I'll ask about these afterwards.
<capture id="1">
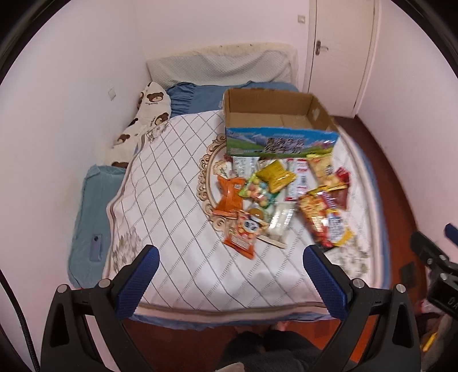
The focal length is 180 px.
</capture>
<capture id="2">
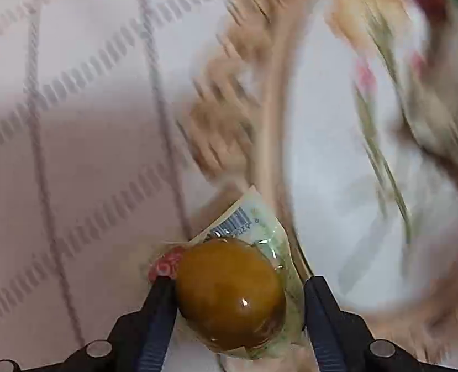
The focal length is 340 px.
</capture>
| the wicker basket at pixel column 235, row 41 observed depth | 13.8 cm. |
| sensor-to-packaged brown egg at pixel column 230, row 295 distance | 10.2 cm. |
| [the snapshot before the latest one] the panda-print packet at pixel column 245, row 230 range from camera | 37.5 cm. |
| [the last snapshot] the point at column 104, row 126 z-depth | 13.2 cm. |
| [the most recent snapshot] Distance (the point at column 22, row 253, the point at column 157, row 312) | 7.6 cm. |
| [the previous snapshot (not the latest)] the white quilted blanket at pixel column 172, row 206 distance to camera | 41.1 cm. |
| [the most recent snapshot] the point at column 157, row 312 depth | 9.3 cm. |
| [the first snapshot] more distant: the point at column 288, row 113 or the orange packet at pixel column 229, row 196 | The point at column 288, row 113. |
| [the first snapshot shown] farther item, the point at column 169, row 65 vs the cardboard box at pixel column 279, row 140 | The point at column 169, row 65. |
